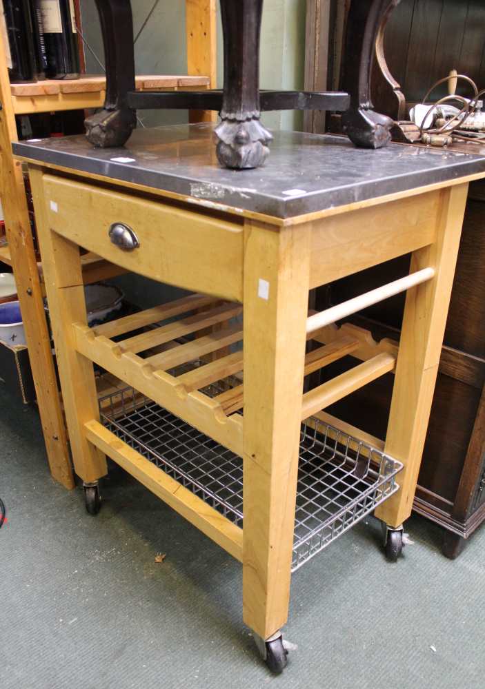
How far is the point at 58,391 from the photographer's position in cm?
137

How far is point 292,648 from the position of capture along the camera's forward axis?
103cm

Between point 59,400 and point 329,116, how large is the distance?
93 centimetres

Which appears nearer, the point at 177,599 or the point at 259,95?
the point at 259,95

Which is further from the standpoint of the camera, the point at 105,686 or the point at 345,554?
the point at 345,554

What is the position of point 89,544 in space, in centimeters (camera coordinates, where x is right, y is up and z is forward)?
(-34, -44, 126)

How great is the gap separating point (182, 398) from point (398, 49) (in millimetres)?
912

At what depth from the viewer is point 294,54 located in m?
1.33

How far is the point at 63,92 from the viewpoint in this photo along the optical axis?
1114mm

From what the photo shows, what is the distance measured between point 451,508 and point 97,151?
3.24 ft

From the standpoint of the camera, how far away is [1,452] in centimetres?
155

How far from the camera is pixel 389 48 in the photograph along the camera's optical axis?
125 centimetres

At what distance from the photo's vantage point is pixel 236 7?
717 millimetres

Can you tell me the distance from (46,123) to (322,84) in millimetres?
782

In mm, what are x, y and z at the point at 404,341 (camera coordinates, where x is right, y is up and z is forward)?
(300, 6, 1050)

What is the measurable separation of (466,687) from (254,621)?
0.38m

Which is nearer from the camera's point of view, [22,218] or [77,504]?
[22,218]

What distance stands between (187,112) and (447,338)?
1.01 metres

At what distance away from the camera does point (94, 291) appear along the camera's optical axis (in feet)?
5.68

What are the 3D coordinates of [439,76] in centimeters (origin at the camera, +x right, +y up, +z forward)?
(45, 62, 131)

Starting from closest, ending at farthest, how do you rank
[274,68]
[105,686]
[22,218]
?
1. [105,686]
2. [22,218]
3. [274,68]

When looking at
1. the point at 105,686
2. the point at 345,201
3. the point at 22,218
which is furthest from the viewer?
the point at 22,218

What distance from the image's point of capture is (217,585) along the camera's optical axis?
3.80 ft
